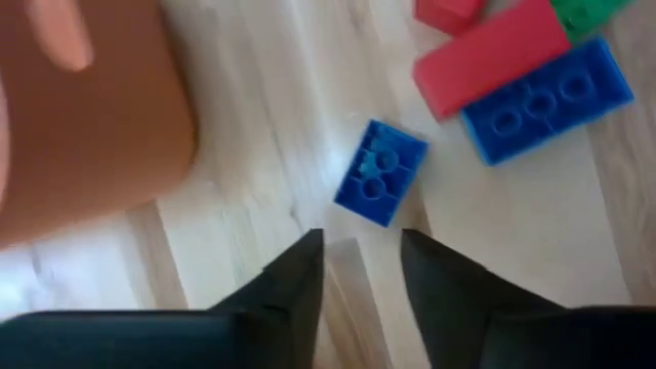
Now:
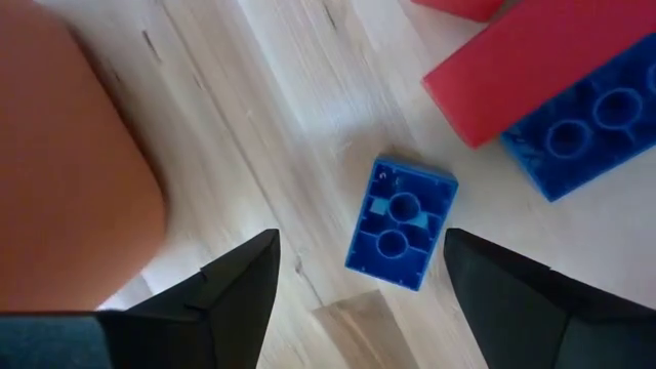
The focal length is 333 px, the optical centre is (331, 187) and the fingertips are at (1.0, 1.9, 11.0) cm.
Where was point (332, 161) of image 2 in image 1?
[336, 125]
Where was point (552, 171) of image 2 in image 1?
[494, 144]
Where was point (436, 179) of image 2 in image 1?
[411, 139]
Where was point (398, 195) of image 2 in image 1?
[382, 149]
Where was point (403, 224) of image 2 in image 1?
[383, 174]
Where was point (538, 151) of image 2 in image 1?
[486, 128]
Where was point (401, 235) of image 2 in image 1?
[380, 181]
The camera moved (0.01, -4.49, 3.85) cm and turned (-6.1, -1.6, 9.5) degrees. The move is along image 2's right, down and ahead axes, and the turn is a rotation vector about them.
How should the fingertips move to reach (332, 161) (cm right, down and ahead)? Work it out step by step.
In image 1: (336, 125)
Lens distortion: small
With the camera's turn undone = (336, 125) rotated by (6.1, 1.6, -9.5) degrees = (332, 87)
Parallax in y = 87 − 161 = -74 px
Pixels from centre = 87 − 187 = -100 px
Depth = (focal length × move down − pixels from centre × move ahead) / parallax = (333 × (-4.49) − (-100) × 3.85) / (-74) = (-1495.17 − (-385)) / (-74) = -1110.17 / (-74) = 15.0 cm
Right of the camera = (x − centre x) × depth / focal length = (332 − 331) × 15.0 / 333 = 0.0 cm
Down from the camera = (y − centre y) × depth / focal length = (161 − 187) × 15.0 / 333 = -1.2 cm
From the fingertips = (right, down, depth) − fingertips = (0.0, -1.2, 15.0) − (1.0, 1.9, 11.0) = (-1.0, -3.1, 4.0) cm
Between the fingers? no
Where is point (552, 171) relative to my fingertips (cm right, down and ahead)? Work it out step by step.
In image 1: (494, 144)
Lens distortion: small
With the camera's turn undone = (494, 144) rotated by (6.1, 1.6, -9.5) degrees = (497, 78)
Parallax in y = 78 − 171 = -93 px
Pixels from centre = 78 − 187 = -109 px
Depth = (focal length × move down − pixels from centre × move ahead) / parallax = (333 × (-4.49) − (-109) × 3.85) / (-93) = (-1495.17 − (-419.65)) / (-93) = -1075.52 / (-93) = 11.6 cm
Right of the camera = (x − centre x) × depth / focal length = (552 − 331) × 11.6 / 333 = 7.7 cm
Down from the camera = (y − centre y) × depth / focal length = (171 − 187) × 11.6 / 333 = -0.6 cm
From the fingertips = (right, down, depth) − fingertips = (7.7, -0.6, 11.6) − (1.0, 1.9, 11.0) = (6.7, -2.5, 0.6) cm
Between the fingers? no
